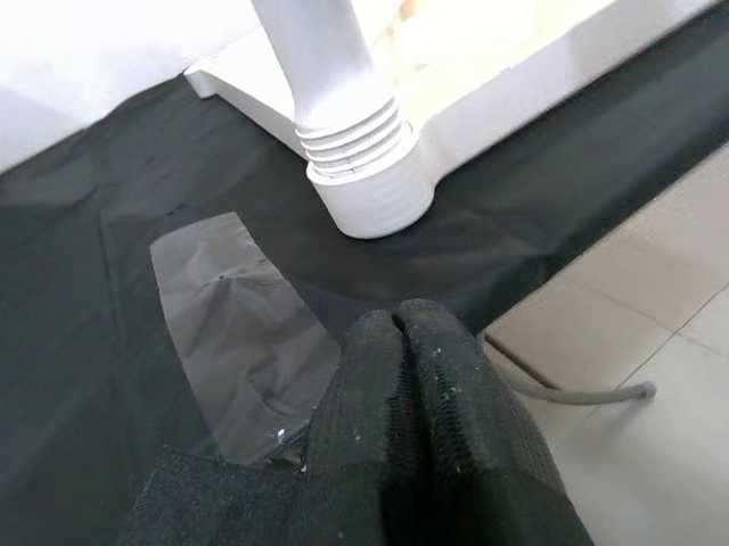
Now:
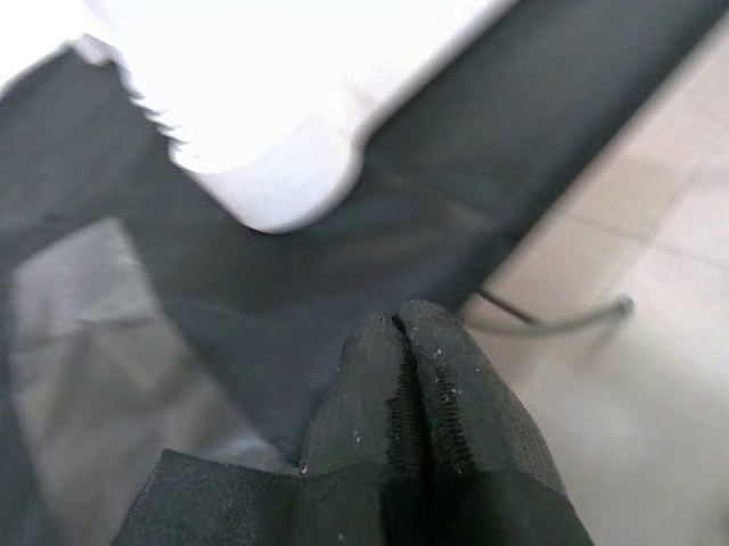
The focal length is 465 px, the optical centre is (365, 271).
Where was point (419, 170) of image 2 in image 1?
[483, 210]
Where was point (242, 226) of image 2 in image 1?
[332, 235]
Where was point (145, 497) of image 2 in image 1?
on the gripper
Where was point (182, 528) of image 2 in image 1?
on the gripper
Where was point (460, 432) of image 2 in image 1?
on the gripper
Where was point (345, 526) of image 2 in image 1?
on the gripper
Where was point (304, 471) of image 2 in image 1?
on the gripper
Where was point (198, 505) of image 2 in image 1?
on the gripper
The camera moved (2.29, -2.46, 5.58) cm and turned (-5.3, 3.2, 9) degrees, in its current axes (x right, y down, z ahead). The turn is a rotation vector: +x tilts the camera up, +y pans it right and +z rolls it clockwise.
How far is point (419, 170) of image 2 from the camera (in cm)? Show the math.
In image 1: (483, 210)
Lens distortion: small
Corrected for the turn = (483, 210) rotated by (5.3, -3.2, -9) degrees = (443, 151)
Shift in x = 443 − 419 = 24 px
Pixels from centre = 443 − 365 = 78 px
Depth = (focal length × move right − pixels from centre × move ahead) / shift = (465 × 2.29 − 78 × 5.58) / 24 = (1064.85 − 435.24) / 24 = 629.61 / 24 = 26.2 cm
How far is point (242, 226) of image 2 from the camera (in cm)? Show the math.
In image 1: (332, 235)
Lens distortion: small
Corrected for the turn = (332, 235) rotated by (5.3, -3.2, -9) degrees = (297, 199)
Shift in x = 297 − 242 = 55 px
Pixels from centre = 297 − 365 = -68 px
Depth = (focal length × move right − pixels from centre × move ahead) / shift = (465 × 2.29 − (-68) × 5.58) / 55 = (1064.85 − (-379.44)) / 55 = 1444.29 / 55 = 26.3 cm
